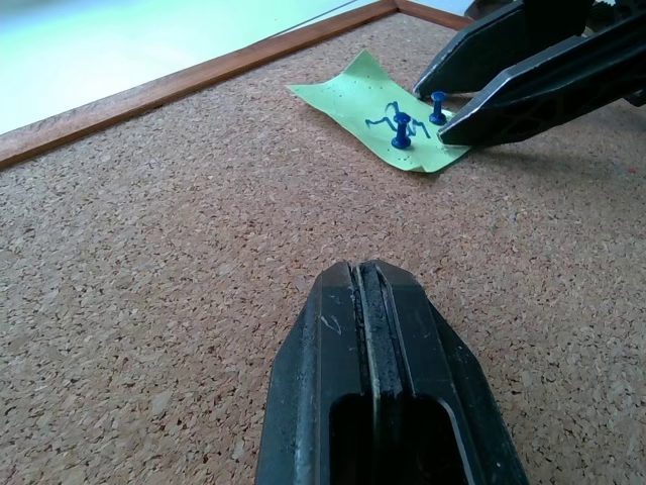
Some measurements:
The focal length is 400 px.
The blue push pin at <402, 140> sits 15.9 cm from the camera.
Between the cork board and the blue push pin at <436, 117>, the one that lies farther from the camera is the blue push pin.
